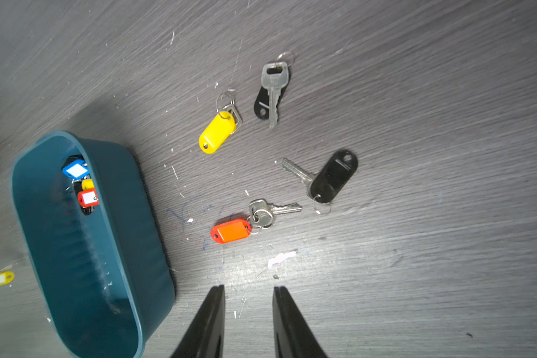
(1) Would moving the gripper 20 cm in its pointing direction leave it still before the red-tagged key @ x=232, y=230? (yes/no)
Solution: no
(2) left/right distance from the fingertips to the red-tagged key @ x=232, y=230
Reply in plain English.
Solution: About 2.7 cm to the left.
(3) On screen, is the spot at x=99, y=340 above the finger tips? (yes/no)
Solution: No.
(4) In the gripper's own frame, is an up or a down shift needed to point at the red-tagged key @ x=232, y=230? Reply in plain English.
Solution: Shift down.
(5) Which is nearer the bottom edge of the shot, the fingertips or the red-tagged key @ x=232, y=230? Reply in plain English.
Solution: The fingertips are nearer the bottom of the shot than the red-tagged key @ x=232, y=230.
